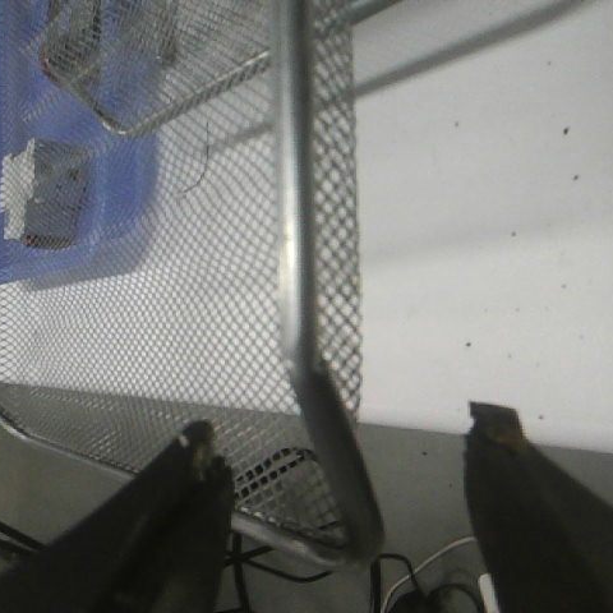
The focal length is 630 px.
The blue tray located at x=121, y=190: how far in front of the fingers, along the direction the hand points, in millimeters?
around 285 millimeters
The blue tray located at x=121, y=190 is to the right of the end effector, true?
no
